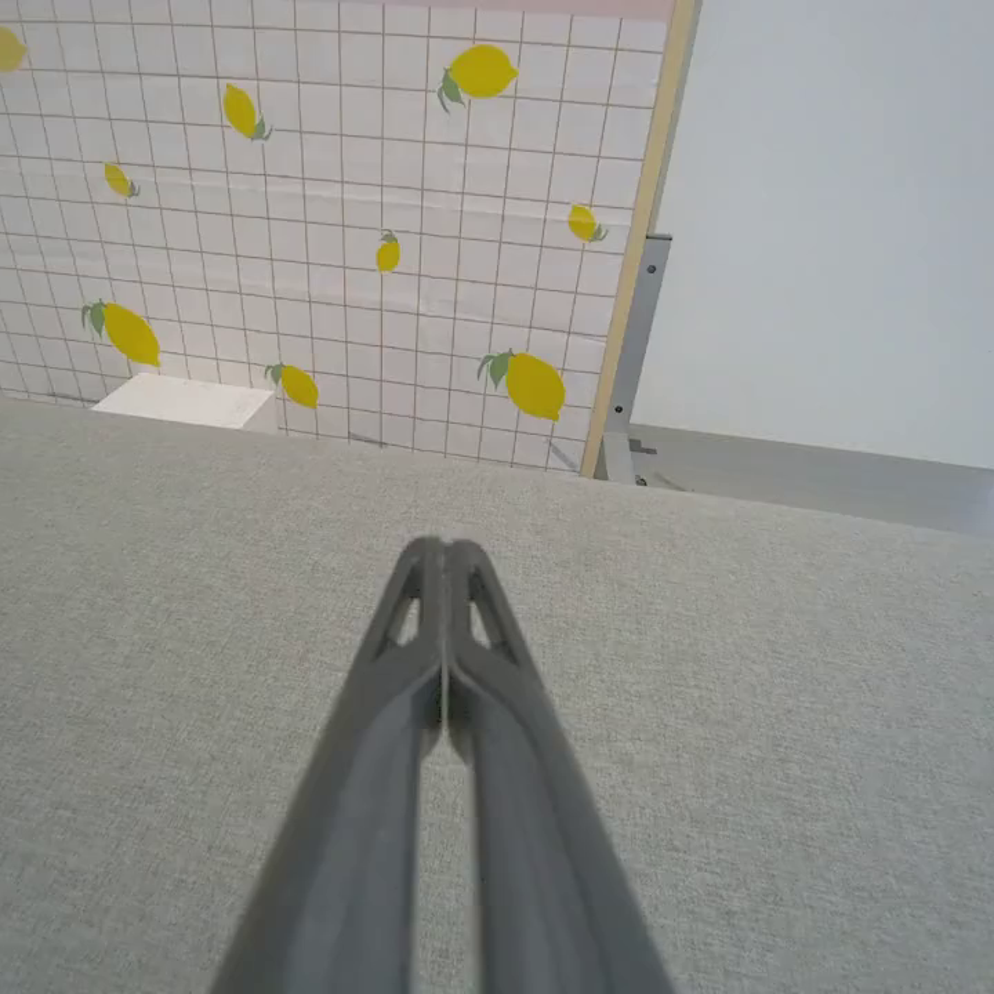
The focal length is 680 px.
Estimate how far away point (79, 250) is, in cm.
92.5
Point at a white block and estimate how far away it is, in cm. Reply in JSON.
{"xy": [164, 398], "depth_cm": 96.4}
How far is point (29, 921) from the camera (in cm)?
19.2
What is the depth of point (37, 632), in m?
0.282
